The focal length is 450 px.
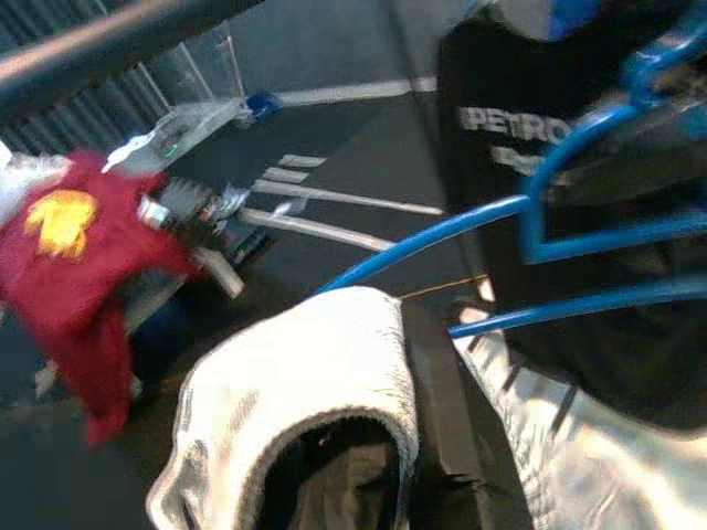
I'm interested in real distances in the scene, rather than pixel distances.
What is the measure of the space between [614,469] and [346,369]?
3.203ft

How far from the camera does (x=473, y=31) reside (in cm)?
55.3

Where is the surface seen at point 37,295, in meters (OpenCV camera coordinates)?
(-0.773, 0.072, 1.076)

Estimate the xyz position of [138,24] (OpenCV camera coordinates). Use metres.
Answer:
(-0.086, -0.094, 0.175)

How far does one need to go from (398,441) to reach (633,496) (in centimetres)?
96.4

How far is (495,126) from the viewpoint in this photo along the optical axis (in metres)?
0.614

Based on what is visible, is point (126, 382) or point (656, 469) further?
point (126, 382)

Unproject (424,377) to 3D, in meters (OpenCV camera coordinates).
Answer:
(0.010, 0.017, 0.070)

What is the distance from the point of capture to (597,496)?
81.5 cm

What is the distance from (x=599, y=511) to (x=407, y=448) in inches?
37.21

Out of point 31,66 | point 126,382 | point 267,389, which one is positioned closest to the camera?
point 267,389

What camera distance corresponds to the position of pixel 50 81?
0.524 feet

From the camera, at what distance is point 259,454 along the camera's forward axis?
0.206 feet

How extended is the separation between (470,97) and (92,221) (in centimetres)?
108.4

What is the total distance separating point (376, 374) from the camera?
0.067 metres

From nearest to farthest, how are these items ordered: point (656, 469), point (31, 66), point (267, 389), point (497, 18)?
point (267, 389) → point (31, 66) → point (497, 18) → point (656, 469)

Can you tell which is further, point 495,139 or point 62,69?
point 495,139

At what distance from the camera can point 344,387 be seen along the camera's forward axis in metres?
0.064

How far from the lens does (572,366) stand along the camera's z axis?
80.5cm

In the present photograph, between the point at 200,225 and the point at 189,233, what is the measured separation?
0.111 ft

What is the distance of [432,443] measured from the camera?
0.062 metres

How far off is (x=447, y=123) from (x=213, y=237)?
0.727 m
